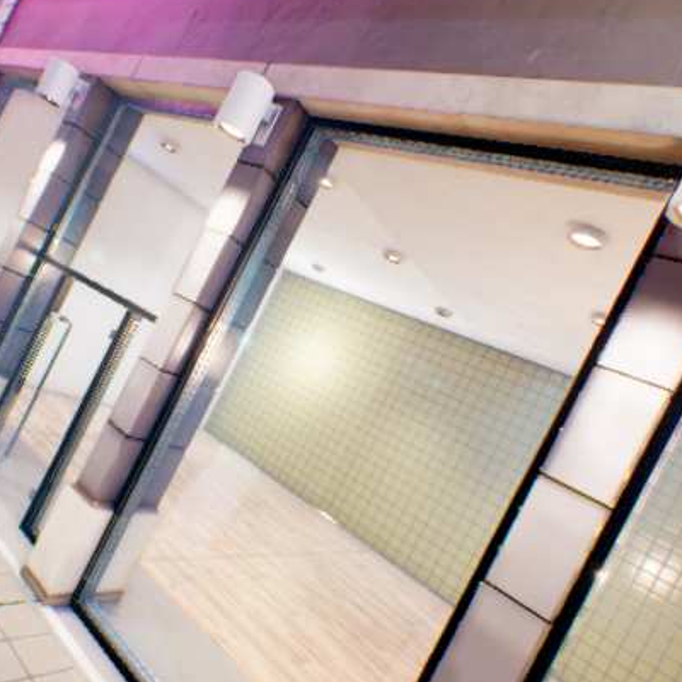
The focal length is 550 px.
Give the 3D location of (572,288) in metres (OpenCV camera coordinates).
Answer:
(2.25, -0.50, 5.86)

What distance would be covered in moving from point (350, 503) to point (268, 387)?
3.30 metres

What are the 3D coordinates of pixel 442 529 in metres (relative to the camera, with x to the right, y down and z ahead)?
(1.75, 3.40, 10.02)

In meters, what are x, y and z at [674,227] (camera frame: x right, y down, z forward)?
(1.50, -0.51, 2.77)

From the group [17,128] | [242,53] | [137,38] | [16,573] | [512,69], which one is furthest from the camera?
[17,128]

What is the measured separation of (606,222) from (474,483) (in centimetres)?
670

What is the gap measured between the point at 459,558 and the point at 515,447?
2.16 meters

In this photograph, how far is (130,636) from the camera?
399cm

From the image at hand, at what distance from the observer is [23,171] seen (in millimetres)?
7806

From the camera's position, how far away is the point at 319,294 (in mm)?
12685

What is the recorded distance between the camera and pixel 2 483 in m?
5.16

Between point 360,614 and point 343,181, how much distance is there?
17.4 ft

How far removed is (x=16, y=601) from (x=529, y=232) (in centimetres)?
505

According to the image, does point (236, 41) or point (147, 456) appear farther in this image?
point (236, 41)

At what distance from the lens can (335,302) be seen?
12437 millimetres

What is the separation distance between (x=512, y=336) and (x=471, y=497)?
2.98 metres

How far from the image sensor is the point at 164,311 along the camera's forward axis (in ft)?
13.6

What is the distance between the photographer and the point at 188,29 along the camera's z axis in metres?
5.03

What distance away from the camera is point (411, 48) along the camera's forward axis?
3.75 meters

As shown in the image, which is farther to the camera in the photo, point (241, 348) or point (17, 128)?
point (241, 348)

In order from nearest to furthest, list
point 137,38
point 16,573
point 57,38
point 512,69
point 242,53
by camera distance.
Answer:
point 512,69, point 16,573, point 242,53, point 137,38, point 57,38

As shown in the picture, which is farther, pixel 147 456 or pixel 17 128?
pixel 17 128

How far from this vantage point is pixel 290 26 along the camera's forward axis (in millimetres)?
4370
